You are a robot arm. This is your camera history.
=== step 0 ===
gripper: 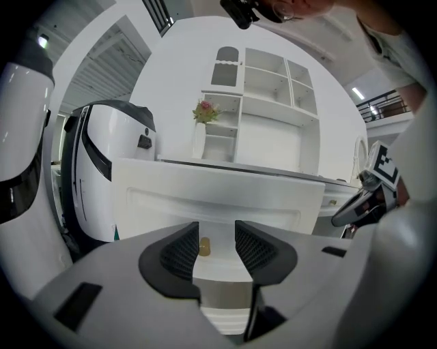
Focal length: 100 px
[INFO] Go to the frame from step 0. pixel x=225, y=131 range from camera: 72.5 centimetres
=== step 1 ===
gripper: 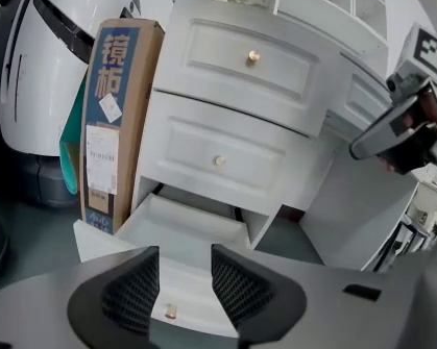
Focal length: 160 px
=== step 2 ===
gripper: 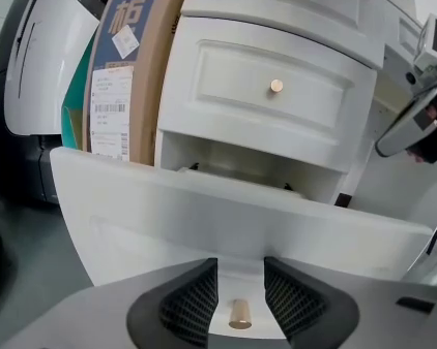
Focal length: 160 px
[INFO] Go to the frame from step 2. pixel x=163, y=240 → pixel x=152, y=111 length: 26.0 centimetres
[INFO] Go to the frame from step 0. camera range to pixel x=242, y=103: 70.6 centimetres
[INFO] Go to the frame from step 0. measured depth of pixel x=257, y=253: 7.4 centimetres
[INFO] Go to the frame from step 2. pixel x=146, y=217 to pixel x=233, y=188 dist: 6.5 centimetres
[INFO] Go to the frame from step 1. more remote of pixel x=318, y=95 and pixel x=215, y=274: pixel x=318, y=95
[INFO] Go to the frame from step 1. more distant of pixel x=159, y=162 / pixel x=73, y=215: pixel x=73, y=215
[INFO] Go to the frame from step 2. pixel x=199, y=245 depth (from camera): 10.3 centimetres
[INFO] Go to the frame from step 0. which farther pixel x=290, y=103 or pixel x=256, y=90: pixel x=256, y=90
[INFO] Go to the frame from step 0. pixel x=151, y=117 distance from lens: 63.1 centimetres
